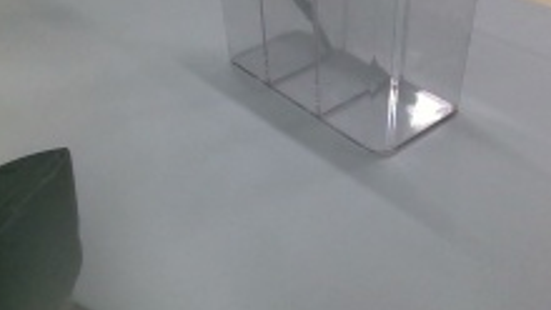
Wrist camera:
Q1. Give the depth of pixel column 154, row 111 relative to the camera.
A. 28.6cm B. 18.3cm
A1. A. 28.6cm

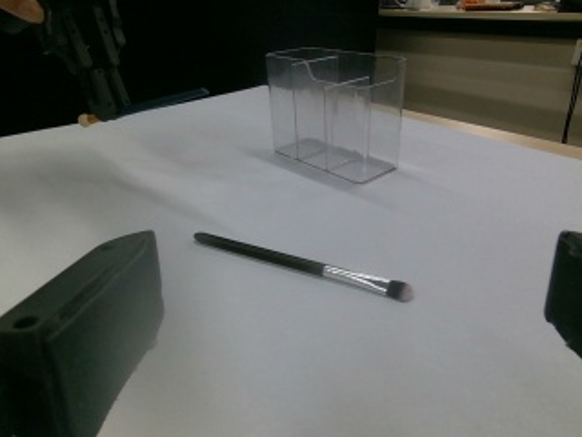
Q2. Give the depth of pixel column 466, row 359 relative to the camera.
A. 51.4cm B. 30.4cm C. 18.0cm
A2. C. 18.0cm

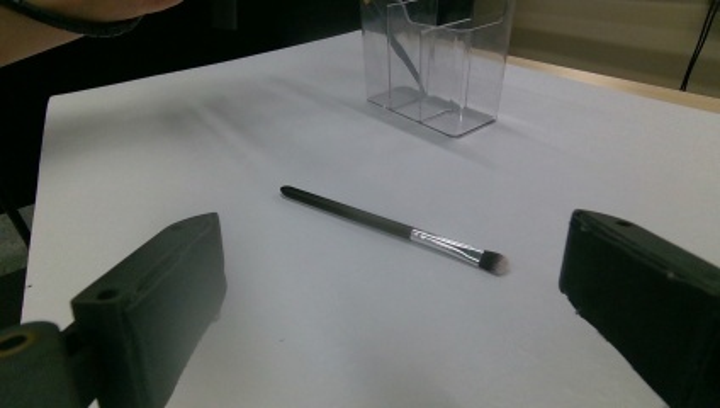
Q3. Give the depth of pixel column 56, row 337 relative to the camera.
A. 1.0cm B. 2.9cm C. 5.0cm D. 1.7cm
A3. C. 5.0cm

